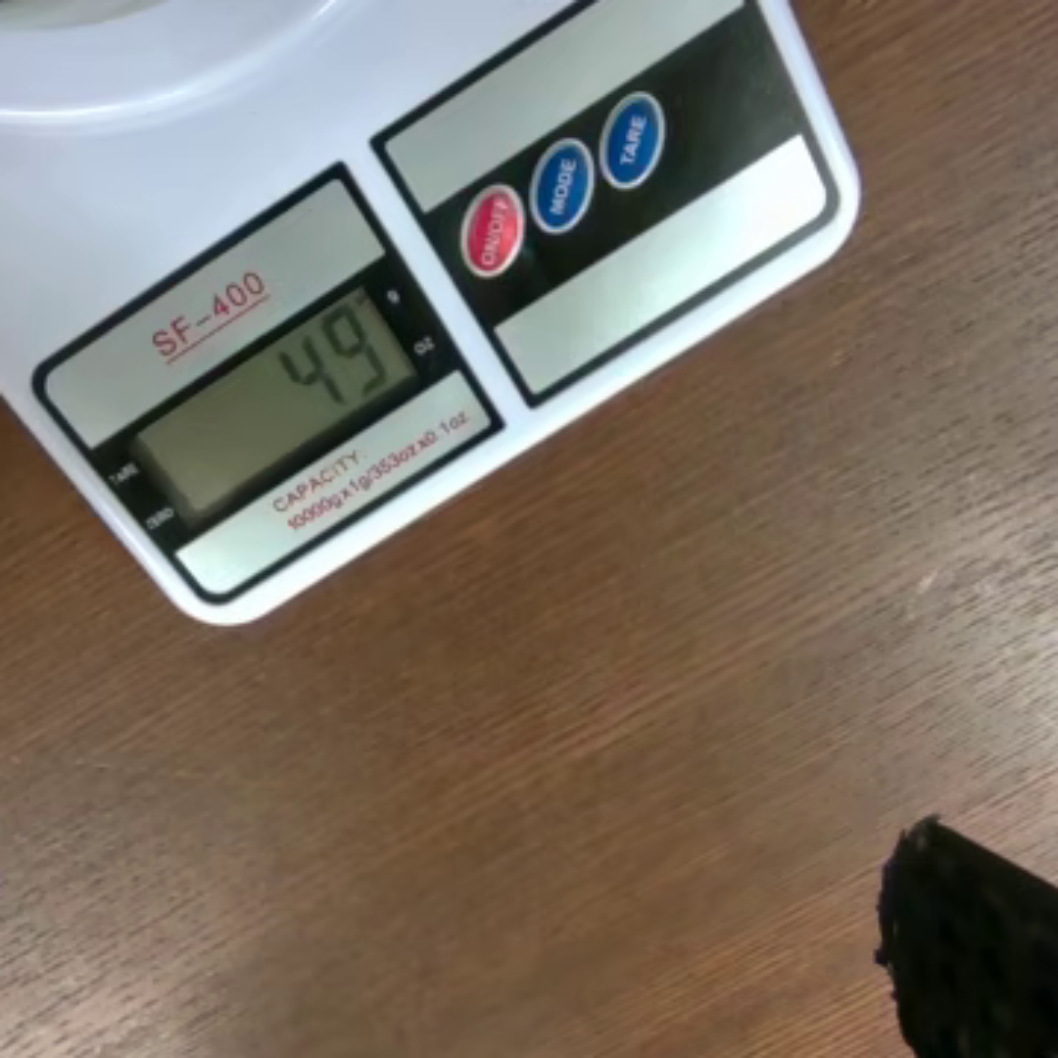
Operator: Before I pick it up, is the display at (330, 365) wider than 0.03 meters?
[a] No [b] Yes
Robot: [a]
